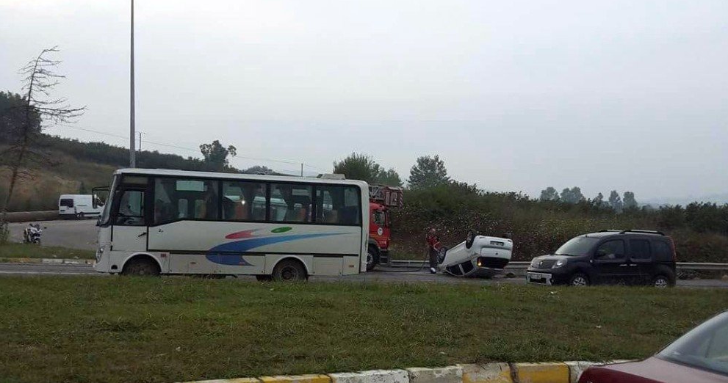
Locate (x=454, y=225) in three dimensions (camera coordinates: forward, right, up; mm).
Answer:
(39430, 5144, -1945)

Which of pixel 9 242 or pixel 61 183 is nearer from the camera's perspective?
pixel 9 242

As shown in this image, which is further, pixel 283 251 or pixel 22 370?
pixel 283 251

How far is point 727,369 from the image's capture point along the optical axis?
180 inches

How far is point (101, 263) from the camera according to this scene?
1594 centimetres

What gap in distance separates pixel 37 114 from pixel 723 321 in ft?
94.9

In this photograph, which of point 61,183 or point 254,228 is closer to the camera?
point 254,228

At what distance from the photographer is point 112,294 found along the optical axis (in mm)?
10835

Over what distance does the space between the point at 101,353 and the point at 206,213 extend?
985 centimetres

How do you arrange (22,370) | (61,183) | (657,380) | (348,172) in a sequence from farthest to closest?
(61,183) → (348,172) → (22,370) → (657,380)

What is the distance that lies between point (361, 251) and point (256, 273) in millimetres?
2714

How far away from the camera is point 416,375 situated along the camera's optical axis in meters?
7.34

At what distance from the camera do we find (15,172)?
28.4 meters

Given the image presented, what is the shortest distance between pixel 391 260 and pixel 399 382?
73.3 feet

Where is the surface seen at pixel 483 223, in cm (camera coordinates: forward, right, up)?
(3893, 673, -180)

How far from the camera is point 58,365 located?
6709 millimetres

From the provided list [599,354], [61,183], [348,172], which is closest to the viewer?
[599,354]

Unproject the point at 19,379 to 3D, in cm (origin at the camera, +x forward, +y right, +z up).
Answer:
(622, -309, -169)

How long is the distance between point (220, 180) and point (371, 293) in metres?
6.16

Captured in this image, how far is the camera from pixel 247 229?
1711 cm

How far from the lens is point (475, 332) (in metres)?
9.40

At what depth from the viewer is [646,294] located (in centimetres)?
1457

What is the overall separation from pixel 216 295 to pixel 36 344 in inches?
160
